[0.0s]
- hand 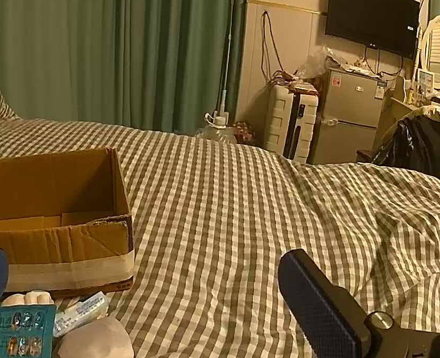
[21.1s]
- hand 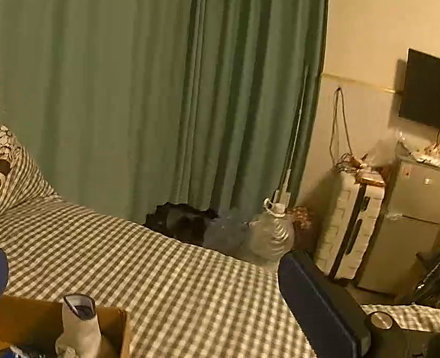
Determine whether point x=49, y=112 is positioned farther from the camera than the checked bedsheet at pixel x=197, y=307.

yes

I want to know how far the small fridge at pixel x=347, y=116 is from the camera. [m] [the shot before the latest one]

around 1.88 m

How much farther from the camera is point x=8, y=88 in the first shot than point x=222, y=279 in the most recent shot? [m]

0.48 m

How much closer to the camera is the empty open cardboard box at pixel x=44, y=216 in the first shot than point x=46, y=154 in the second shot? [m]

0.67 m

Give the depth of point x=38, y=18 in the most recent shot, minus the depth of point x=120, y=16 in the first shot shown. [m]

-1.15 m

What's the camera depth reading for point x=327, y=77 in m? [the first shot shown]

around 1.84 m

